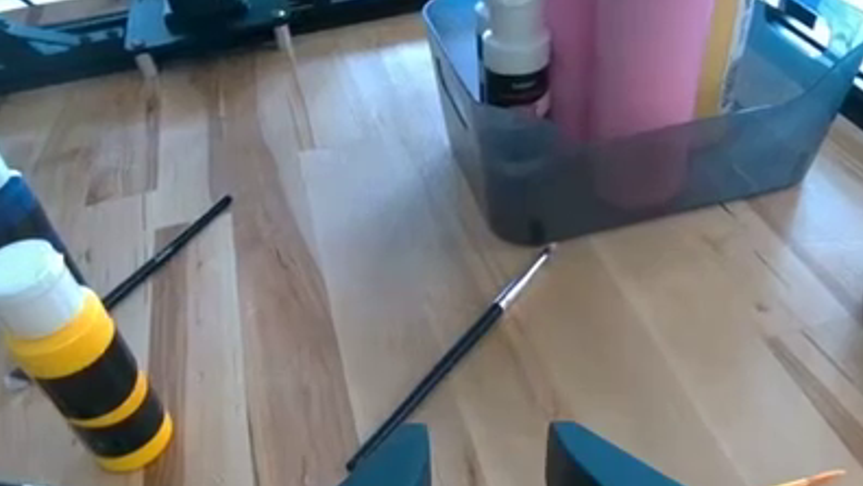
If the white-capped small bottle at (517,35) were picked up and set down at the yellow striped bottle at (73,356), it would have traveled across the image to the left.
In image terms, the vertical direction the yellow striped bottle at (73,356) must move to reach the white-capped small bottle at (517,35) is up.
